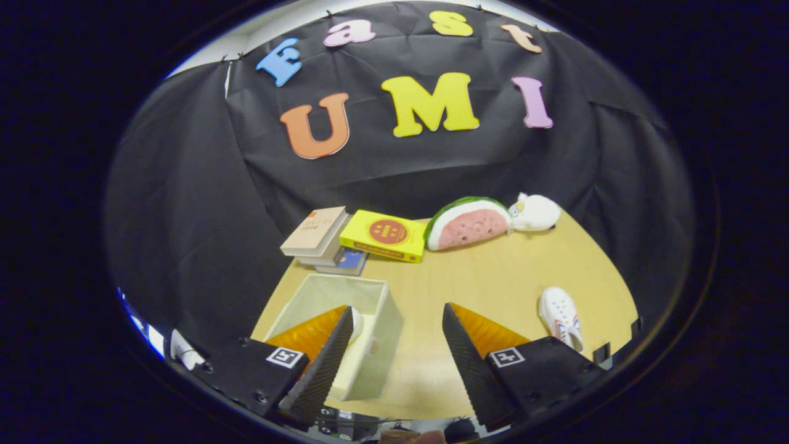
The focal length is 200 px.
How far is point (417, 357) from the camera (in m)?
0.336
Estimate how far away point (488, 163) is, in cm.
76.4
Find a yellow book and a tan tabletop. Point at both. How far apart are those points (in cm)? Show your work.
Yellow book: pixel (385, 235), depth ≈ 62.3 cm
Tan tabletop: pixel (493, 277), depth ≈ 49.2 cm
Difference in the image plane ≈ 33.1 cm
Depth difference = 62.3 - 49.2 = 13.1 cm
Total distance = √(difference in the image plane² + depth difference²) = √(33.1² + 13.1²) = 35.6 cm
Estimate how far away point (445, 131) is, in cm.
70.8
